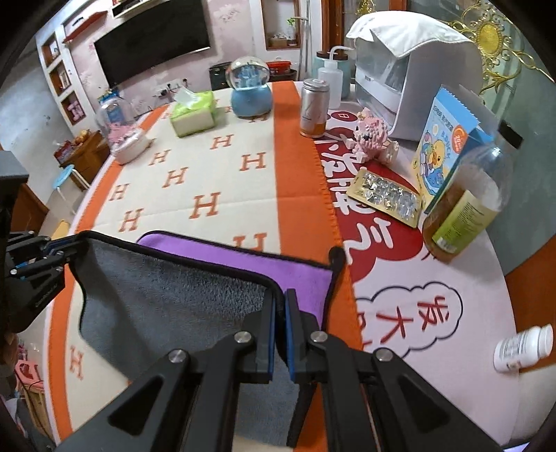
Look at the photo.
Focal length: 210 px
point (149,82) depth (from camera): 131.8 cm.
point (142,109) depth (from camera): 152.9 cm.
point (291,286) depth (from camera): 22.3 cm.
